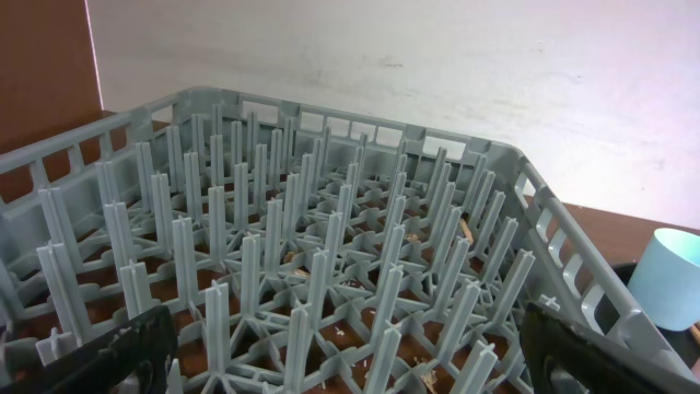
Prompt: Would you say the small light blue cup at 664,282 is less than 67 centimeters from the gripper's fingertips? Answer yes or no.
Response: Yes.

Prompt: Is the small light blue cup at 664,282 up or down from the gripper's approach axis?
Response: Down.

